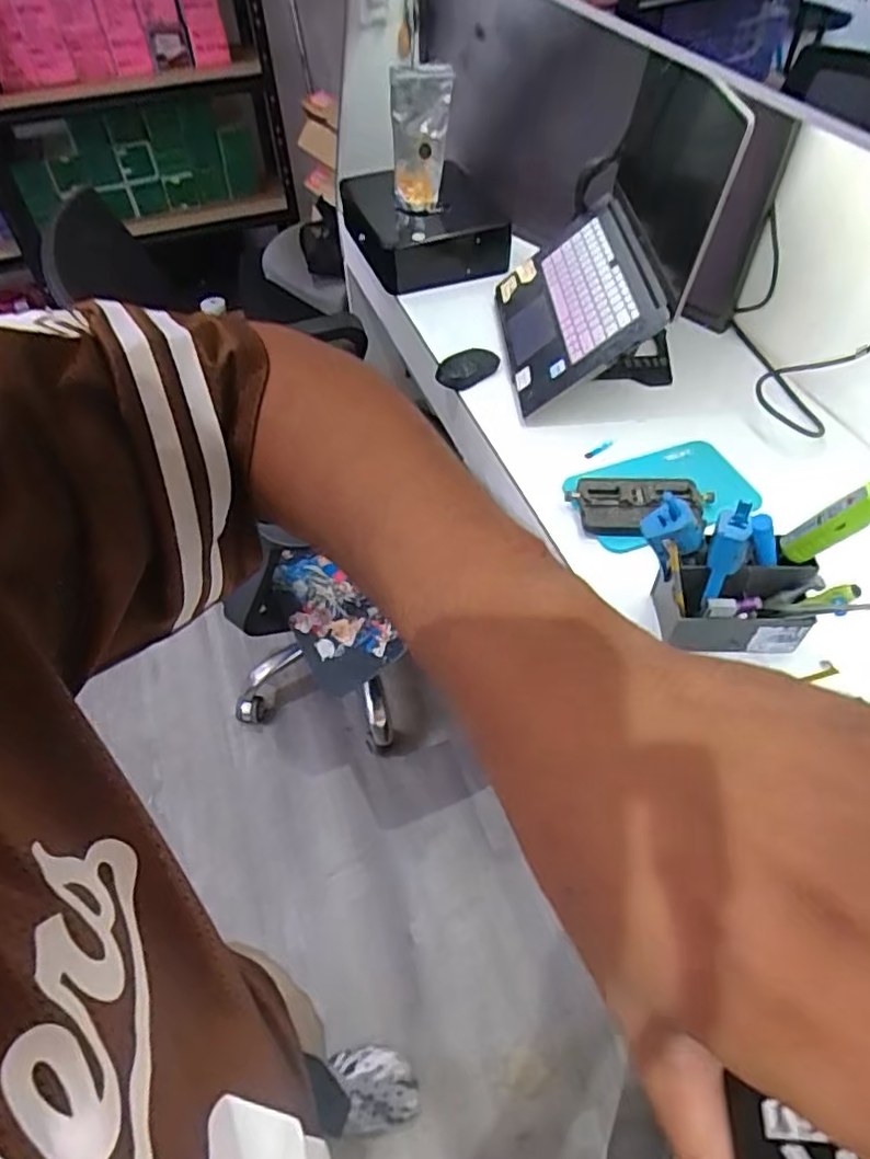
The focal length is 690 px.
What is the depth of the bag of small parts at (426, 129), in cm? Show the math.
Edge pixels: (422, 64), (422, 214)
Actual size ≈ 22.5 cm
Size in the image = 214 - 64 = 150 px
Depth = focal length · actual size / size in the image = 690 · 22.5 / 150 = 103.5 cm
